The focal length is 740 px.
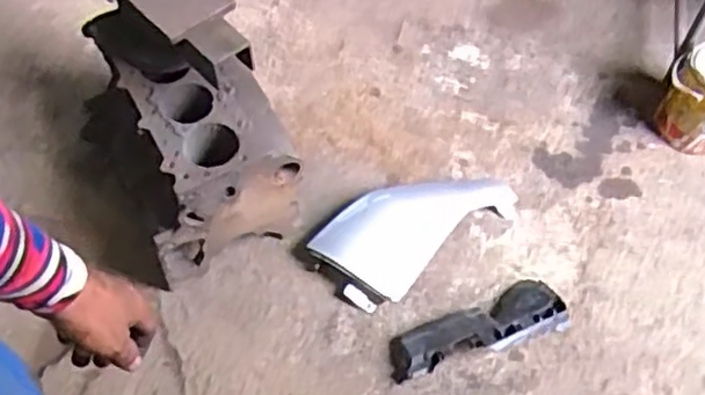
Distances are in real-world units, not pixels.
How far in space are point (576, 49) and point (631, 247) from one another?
535 mm

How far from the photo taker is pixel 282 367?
4.568 feet

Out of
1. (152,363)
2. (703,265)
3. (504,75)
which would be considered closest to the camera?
(152,363)

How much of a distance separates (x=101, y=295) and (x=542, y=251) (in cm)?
109.8

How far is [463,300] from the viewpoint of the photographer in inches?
57.65

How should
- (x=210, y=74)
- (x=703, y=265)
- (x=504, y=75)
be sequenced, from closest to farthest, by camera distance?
(x=210, y=74), (x=703, y=265), (x=504, y=75)

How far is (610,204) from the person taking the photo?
5.220ft

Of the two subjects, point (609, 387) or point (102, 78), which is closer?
point (609, 387)

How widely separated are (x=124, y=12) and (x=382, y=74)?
2.325 feet

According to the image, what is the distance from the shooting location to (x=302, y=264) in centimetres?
147.3

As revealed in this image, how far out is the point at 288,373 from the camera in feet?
4.55

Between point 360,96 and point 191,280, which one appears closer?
point 191,280

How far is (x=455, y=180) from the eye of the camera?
158.8 centimetres

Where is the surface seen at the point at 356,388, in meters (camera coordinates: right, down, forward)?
(0.008, 0.354, 1.374)

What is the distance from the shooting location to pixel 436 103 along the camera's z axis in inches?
67.63

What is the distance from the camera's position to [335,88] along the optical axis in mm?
1750

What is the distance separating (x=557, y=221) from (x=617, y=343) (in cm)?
27.9

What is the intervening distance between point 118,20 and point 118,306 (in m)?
0.84

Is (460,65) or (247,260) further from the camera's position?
(460,65)

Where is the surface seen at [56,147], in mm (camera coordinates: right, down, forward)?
(-675, -114, 1684)

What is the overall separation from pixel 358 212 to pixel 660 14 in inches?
42.49

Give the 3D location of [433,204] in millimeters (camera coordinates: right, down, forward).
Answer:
(166, 14, 1512)

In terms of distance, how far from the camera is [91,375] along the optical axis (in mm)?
1372
